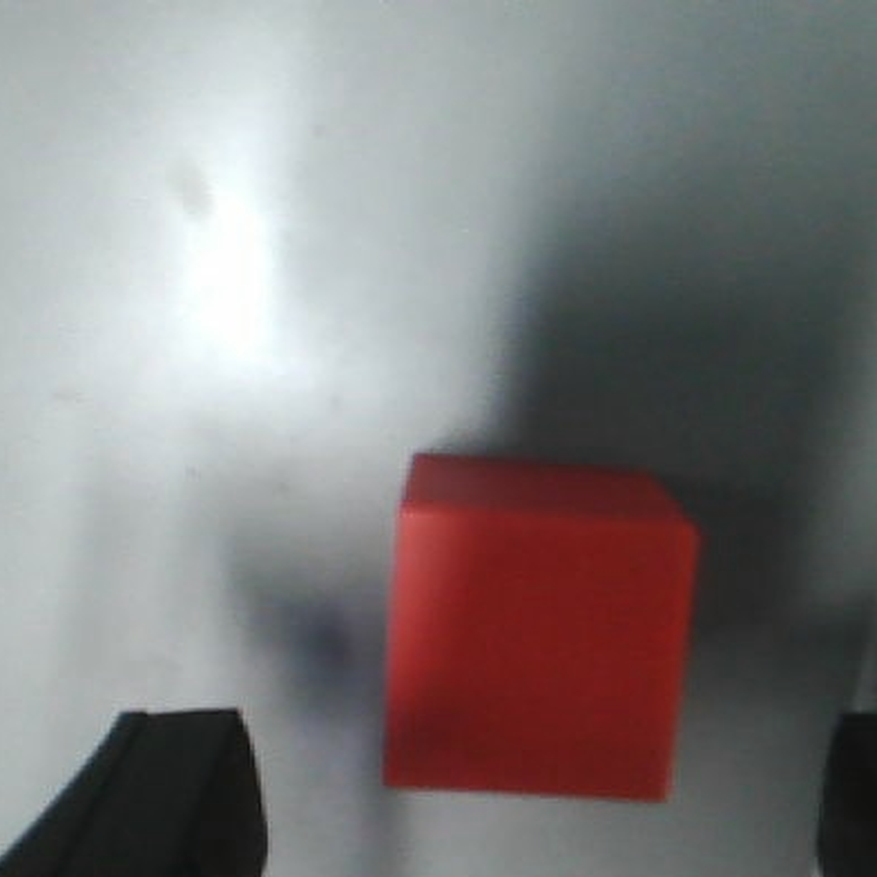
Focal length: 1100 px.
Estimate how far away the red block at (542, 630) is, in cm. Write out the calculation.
Actual span ≈ 3.6 cm
Endpoints: (390, 619), (686, 641)
Span in pixels = √((686 - 390)² + (641 - 619)²) = 297 px
Depth = focal length · actual span / span in pixels = 1100 · 3.6 / 297 = 13.3 cm
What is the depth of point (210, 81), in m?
0.150
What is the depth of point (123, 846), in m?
0.090
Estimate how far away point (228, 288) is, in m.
0.156
